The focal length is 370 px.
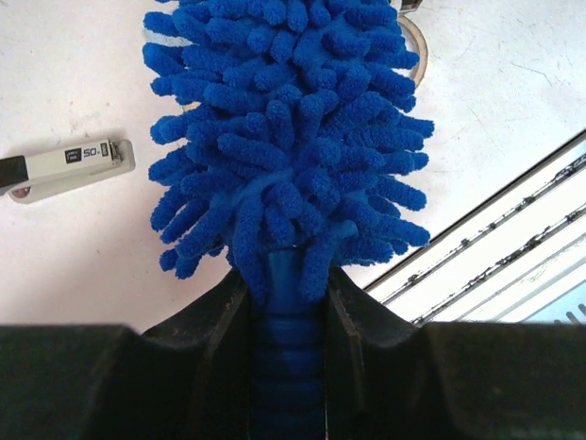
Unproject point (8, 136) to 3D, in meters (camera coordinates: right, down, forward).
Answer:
(-0.321, -0.094, 0.412)

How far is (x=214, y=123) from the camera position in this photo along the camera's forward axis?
0.392ft

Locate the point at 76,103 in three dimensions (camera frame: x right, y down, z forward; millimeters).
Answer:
(-233, -126, 395)

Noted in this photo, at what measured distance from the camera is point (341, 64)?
0.12 meters

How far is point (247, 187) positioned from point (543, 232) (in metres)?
0.28

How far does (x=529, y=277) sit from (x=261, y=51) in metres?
0.29

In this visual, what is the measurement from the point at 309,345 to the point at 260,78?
85 millimetres

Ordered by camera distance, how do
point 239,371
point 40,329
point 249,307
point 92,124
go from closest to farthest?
point 40,329 < point 239,371 < point 249,307 < point 92,124

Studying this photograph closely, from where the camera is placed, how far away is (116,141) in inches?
14.94

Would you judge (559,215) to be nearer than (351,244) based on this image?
No

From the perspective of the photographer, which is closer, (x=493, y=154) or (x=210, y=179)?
(x=210, y=179)

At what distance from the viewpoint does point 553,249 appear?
0.29 m

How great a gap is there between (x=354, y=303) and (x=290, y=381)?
37mm

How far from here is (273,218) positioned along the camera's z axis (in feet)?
0.37

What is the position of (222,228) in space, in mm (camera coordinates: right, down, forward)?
(-23, 3, 121)

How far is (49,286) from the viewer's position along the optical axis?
39.4 centimetres

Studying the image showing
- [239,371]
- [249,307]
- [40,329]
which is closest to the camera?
[40,329]

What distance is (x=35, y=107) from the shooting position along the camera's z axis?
1.331 ft

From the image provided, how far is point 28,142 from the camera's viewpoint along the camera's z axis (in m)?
0.41

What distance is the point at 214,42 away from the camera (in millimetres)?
123

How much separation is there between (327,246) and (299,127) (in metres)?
0.04

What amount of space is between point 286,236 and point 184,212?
39 mm

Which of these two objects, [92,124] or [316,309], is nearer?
[316,309]
